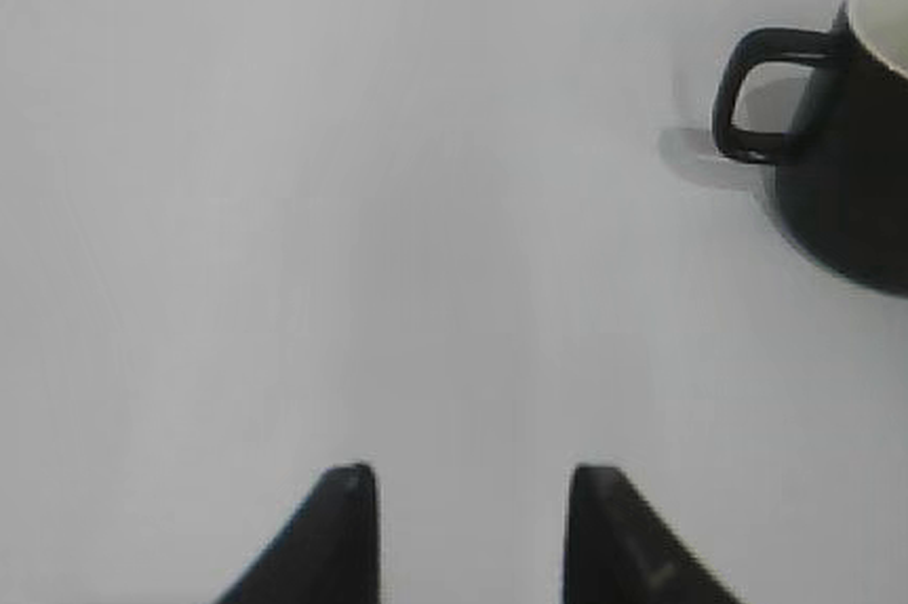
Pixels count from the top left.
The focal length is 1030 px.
Should an alarm that triggers when the handle is left of the gripper in the camera view stay silent?
A. yes
B. no
A
To centre the handle by extending the frame, which side should I extend, left or right?
A. right
B. left
A
